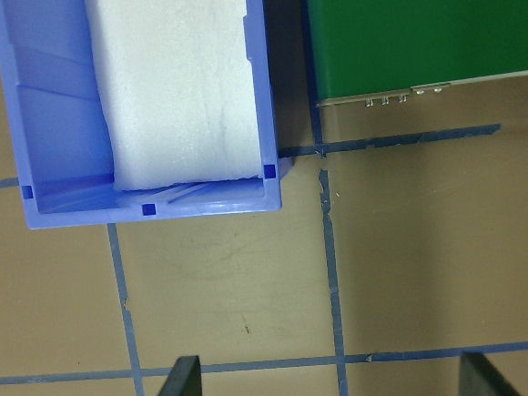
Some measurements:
the blue bin @ x=55, y=116 in-plane fingertip correction: 21.5 cm to the left; 11.6 cm up.
fingertip advance needed to reach the blue bin @ x=55, y=116: 20.8 cm.
